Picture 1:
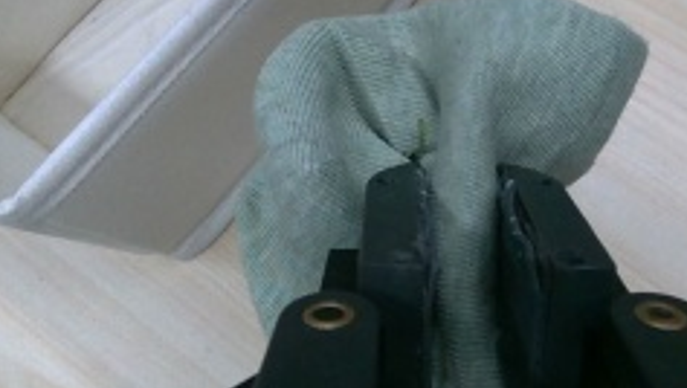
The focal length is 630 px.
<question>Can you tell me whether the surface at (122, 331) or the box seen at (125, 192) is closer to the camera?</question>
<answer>the box seen at (125, 192)</answer>
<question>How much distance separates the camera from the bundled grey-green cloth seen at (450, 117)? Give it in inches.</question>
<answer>about 4 inches</answer>
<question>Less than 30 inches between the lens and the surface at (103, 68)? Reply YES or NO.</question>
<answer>YES</answer>
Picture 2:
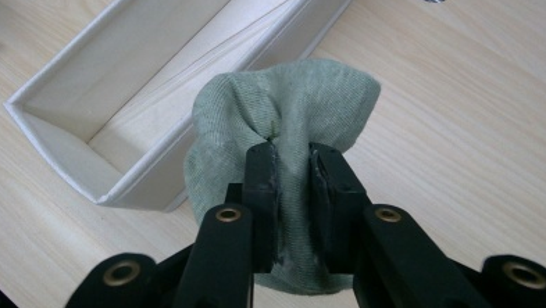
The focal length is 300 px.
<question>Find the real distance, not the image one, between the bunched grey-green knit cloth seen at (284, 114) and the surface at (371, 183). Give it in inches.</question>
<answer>about 8 inches</answer>
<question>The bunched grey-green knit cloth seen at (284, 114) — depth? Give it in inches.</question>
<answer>about 4 inches</answer>
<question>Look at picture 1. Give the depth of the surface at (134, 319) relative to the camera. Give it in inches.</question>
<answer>about 10 inches</answer>
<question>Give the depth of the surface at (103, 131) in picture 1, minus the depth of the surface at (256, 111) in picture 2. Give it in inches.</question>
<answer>2 inches</answer>
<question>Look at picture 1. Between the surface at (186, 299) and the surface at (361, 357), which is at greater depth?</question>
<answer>the surface at (186, 299)</answer>
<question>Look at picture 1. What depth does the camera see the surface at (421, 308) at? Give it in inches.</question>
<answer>about 3 inches</answer>
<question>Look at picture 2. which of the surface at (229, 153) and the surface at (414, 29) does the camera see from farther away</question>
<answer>the surface at (414, 29)</answer>
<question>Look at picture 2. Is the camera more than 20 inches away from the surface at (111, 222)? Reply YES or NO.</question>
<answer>NO</answer>
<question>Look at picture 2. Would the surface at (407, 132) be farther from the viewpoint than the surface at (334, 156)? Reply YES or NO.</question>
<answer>YES</answer>
